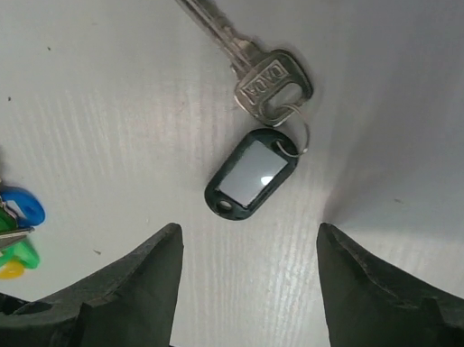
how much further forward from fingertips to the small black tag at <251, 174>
Around 0.6 inches

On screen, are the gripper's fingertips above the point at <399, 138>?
No

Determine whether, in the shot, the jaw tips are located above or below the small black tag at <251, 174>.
Below

